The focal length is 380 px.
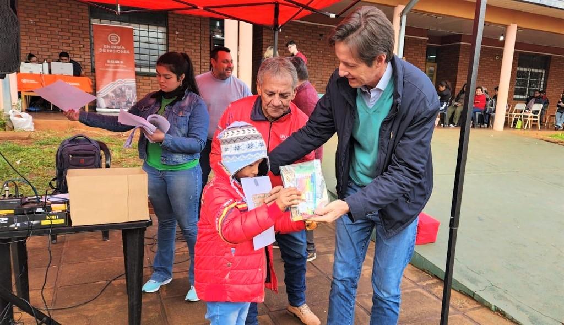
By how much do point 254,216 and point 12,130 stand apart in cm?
782

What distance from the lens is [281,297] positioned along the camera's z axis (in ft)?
9.66

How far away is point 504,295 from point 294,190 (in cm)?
242

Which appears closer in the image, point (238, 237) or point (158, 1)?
point (238, 237)

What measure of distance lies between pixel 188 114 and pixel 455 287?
2.57 metres

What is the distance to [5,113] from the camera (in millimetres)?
7605

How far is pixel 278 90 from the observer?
83.0 inches

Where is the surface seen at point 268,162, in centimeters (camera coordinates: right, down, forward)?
(-7, 0, 186)

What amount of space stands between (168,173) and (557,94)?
21.3 meters

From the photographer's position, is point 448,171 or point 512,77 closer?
point 448,171

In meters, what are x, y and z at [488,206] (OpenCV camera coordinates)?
(2.55, 0.55, 4.71)

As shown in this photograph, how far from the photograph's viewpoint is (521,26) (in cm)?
1177

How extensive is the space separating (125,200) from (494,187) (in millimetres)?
5227

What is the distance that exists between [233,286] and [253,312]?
575mm

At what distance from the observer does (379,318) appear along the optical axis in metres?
1.95

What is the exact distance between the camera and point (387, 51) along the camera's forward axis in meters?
1.58

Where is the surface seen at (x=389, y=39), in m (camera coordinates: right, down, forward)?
(0.44, -0.51, 1.57)

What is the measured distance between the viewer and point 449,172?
20.1ft

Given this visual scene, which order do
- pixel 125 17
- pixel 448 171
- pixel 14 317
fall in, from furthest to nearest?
pixel 125 17, pixel 448 171, pixel 14 317

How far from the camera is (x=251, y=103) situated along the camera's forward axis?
235 cm

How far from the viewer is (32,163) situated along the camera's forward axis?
18.6 feet

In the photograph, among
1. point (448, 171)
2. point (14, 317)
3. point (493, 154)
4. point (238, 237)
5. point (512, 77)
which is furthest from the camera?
point (512, 77)

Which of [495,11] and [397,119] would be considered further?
[495,11]
